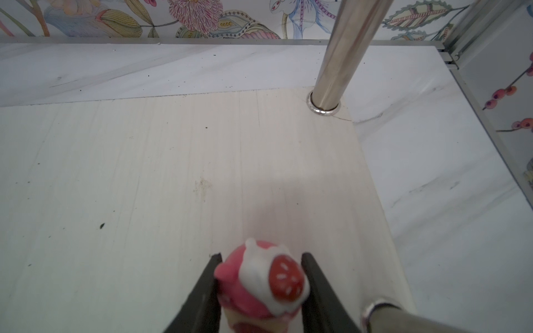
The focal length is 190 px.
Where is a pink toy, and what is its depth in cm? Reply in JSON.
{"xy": [263, 283], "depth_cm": 6.1}
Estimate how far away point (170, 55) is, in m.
0.30
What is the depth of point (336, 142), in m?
0.16
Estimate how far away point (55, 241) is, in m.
0.13
